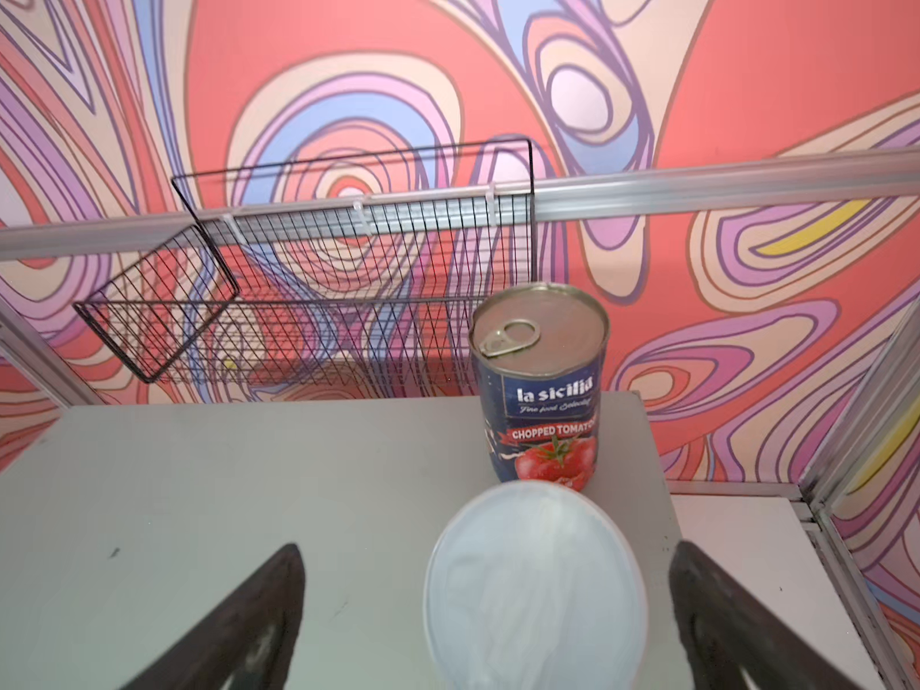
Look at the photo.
### Relative to the gripper, is the white can lid seen at (535, 605) on the left? Reply YES or NO.
NO

### I need to line up with the taller dark-blue tomato can seen at (539, 331). How far sideways?
Right: 1.3 inches

### Please estimate how far the taller dark-blue tomato can seen at (539, 331) lies ahead of the gripper tips along its pointing axis.
4.6 inches

### How far should the end effector advance along its axis to be level with the white can lid seen at (535, 605)?
0.7 inches

### I'm the arm. In my wrist camera, how far is the white can lid seen at (535, 605) above or below where I'm pointing?
Down: 1.7 inches

